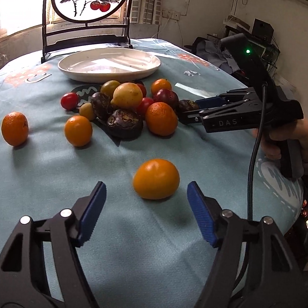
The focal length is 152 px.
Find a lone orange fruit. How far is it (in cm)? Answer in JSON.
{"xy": [156, 179], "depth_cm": 12.1}
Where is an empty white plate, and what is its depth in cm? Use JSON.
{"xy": [109, 66], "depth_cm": 34.4}
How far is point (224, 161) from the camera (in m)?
0.175
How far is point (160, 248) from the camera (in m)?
0.102
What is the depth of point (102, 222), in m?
0.114
